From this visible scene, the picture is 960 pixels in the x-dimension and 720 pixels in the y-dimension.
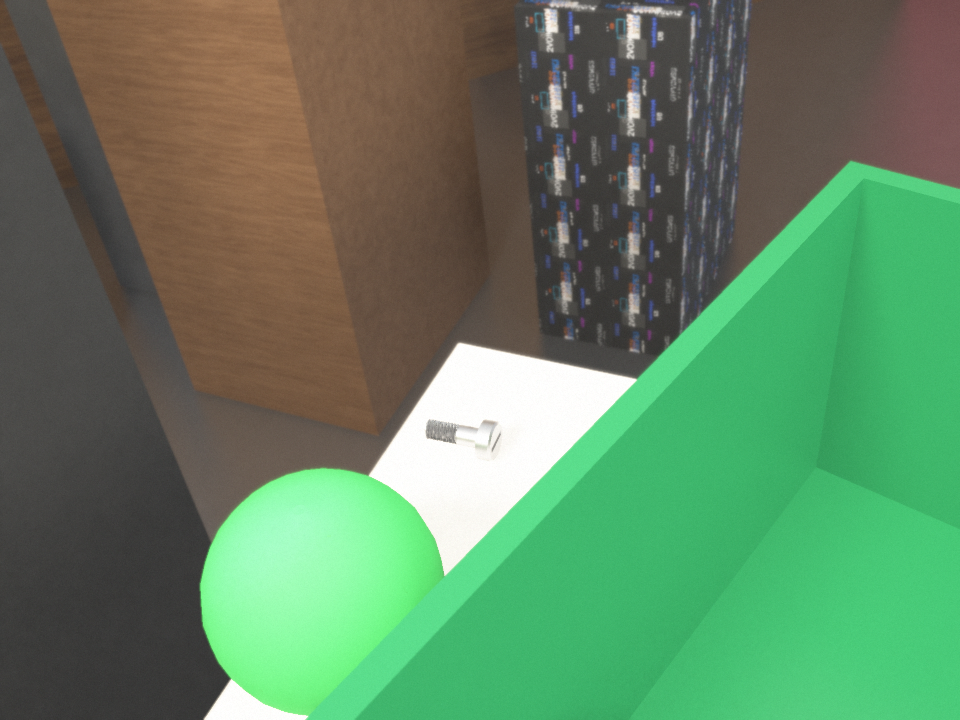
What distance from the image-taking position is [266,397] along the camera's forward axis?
1786mm

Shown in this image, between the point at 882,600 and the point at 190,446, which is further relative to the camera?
the point at 190,446

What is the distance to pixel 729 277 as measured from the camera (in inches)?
77.46

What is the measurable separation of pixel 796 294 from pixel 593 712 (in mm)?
124

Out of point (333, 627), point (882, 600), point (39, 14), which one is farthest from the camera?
point (39, 14)

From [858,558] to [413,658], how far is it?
19.9 centimetres

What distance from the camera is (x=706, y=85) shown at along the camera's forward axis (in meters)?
1.565

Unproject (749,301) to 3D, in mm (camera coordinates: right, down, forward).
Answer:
(66, -14, 249)

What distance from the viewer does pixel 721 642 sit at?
1.017 ft

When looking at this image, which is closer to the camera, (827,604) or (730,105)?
(827,604)

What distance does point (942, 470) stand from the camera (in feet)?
1.063

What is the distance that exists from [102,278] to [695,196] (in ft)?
4.205

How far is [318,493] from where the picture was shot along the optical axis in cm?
28.2

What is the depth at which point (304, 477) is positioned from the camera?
0.291 meters

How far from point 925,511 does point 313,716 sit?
24.1 centimetres

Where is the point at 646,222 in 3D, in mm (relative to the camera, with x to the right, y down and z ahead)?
(268, -221, 1637)

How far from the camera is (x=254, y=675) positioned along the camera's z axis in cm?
27.2
